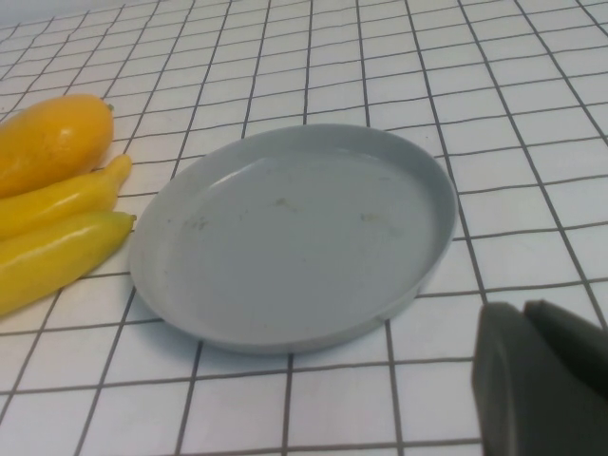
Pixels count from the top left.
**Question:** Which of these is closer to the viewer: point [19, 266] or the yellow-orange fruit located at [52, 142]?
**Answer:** point [19, 266]

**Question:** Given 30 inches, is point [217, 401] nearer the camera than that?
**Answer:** yes

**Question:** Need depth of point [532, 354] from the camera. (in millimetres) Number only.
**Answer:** 93

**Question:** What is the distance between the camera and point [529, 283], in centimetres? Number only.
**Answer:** 30.1

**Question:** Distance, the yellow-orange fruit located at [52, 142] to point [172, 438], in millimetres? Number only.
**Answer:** 238

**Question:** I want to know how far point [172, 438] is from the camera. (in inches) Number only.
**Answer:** 10.7

